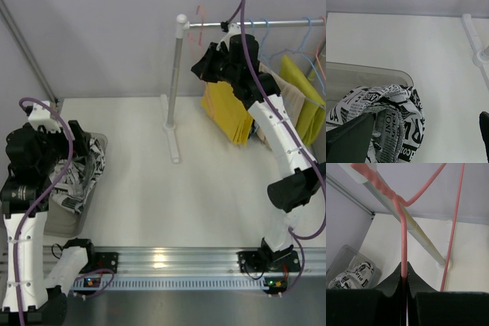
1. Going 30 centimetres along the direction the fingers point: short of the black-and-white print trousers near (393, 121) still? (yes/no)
no
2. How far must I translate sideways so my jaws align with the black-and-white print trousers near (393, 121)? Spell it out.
seven centimetres to the left
